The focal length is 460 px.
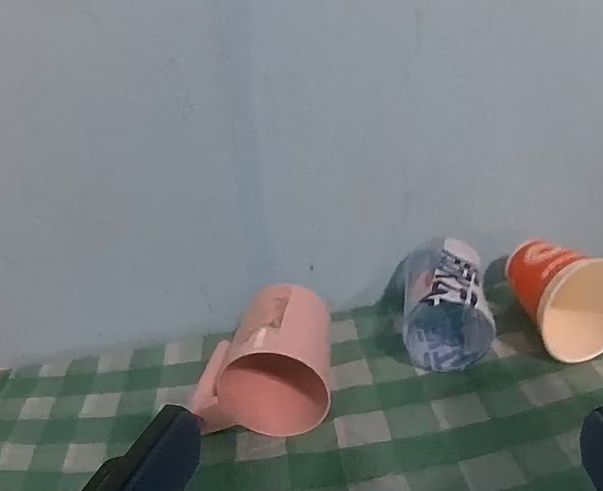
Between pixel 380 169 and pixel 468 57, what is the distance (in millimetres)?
125

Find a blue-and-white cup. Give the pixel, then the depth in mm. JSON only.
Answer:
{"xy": [447, 305], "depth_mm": 305}

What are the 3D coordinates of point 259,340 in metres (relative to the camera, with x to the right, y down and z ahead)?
(-0.027, 0.058, 0.281)

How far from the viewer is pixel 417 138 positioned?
37.5 centimetres

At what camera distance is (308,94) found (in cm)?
35.3

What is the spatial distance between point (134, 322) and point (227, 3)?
11.31 inches

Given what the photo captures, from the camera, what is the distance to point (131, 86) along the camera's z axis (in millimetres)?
333

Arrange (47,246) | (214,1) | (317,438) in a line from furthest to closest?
(47,246), (214,1), (317,438)

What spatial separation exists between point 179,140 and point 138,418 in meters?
0.218

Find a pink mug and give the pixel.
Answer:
(279,361)

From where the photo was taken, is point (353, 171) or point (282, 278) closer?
point (353, 171)

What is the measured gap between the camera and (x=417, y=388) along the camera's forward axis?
1.052 ft

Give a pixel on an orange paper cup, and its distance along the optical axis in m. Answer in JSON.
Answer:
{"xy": [571, 298], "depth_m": 0.345}

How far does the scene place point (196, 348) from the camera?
1.324 ft

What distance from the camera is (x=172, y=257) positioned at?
1.288ft

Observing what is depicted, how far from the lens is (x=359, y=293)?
1.402 ft

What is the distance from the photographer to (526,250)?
375 mm

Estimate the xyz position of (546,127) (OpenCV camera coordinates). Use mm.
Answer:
(228, -117, 382)

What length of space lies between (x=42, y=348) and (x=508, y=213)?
1.604 ft

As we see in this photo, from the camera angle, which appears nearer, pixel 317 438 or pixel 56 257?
pixel 317 438
